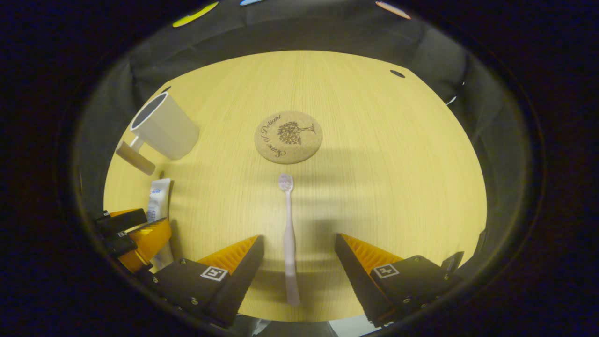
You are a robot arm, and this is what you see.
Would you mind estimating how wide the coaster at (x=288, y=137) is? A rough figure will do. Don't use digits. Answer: ten centimetres
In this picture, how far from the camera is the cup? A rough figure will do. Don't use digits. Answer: fifteen centimetres
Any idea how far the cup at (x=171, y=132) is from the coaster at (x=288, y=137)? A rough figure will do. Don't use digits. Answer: seventeen centimetres
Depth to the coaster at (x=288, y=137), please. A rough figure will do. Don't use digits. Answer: twenty-one centimetres
